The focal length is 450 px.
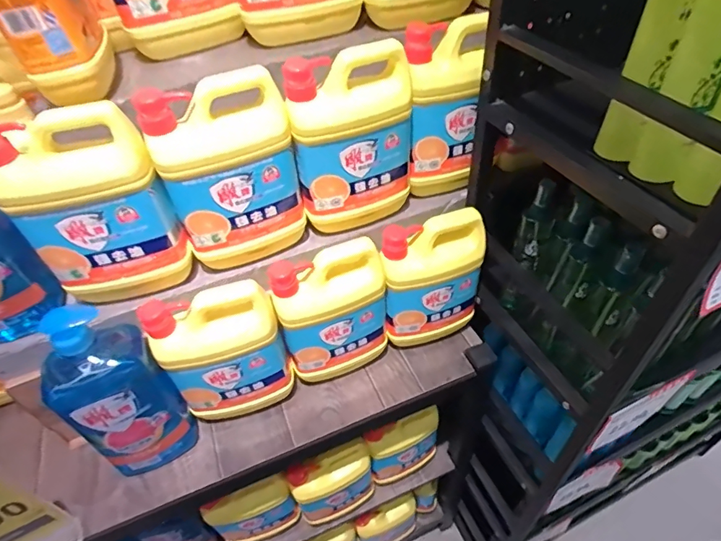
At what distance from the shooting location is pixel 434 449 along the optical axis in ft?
3.102

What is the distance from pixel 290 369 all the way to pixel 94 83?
1.368ft

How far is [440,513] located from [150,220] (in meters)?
1.084

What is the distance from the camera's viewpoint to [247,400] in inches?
24.73

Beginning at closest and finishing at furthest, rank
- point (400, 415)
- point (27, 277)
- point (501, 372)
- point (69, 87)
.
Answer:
1. point (69, 87)
2. point (27, 277)
3. point (400, 415)
4. point (501, 372)

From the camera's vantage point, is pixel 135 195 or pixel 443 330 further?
pixel 443 330

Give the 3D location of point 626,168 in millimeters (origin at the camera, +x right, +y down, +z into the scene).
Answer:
(243, -94, 412)

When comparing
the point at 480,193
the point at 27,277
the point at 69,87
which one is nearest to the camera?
the point at 69,87

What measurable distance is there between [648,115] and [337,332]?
1.357ft

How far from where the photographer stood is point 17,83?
66.7 cm

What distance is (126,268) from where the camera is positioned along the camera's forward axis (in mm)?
522

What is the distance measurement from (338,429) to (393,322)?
17.0 cm

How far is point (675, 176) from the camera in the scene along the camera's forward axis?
382 mm

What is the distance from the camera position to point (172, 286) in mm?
571

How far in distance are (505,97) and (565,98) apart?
3.62 inches

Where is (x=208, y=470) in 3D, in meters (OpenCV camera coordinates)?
(-0.203, 0.268, 0.608)

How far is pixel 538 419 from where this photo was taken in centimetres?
73.2

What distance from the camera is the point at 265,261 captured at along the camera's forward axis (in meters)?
0.605

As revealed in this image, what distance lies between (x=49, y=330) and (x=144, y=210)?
5.95 inches

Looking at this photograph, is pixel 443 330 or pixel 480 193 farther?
pixel 443 330

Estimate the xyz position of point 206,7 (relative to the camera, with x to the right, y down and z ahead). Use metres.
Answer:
(-0.176, -0.301, 0.520)

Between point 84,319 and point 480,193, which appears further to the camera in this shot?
point 480,193

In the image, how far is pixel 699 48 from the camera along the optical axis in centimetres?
32.8
